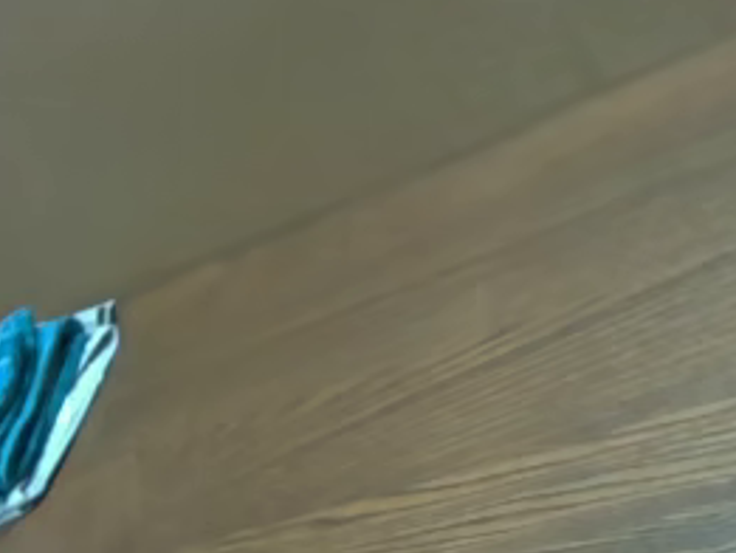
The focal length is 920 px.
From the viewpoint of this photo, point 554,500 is 53 centimetres away.
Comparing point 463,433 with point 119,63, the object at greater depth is point 119,63.
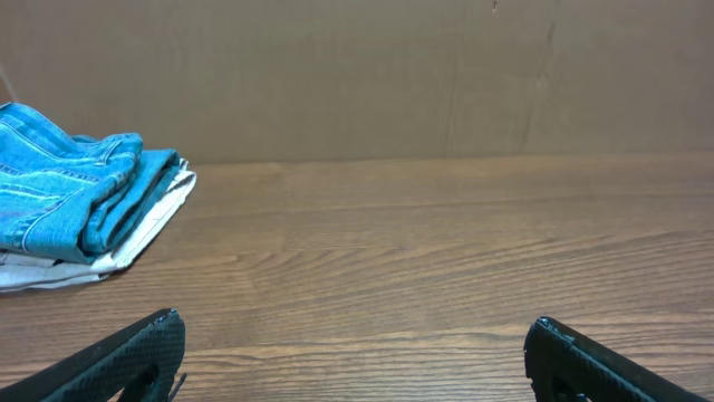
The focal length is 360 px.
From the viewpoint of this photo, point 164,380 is 9 centimetres away.
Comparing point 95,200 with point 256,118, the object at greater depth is point 256,118.
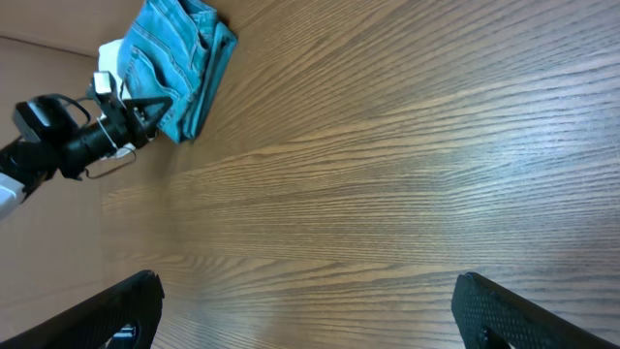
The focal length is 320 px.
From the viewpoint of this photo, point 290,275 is 43 centimetres away.
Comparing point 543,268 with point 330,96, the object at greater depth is point 330,96.
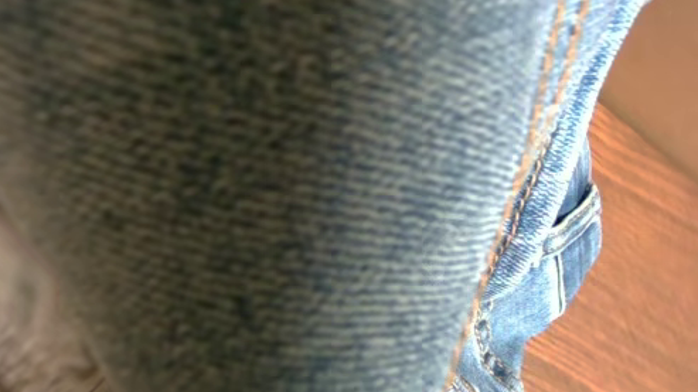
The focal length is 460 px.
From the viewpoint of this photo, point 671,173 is 32 centimetres away.
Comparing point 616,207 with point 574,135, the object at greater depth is point 616,207.
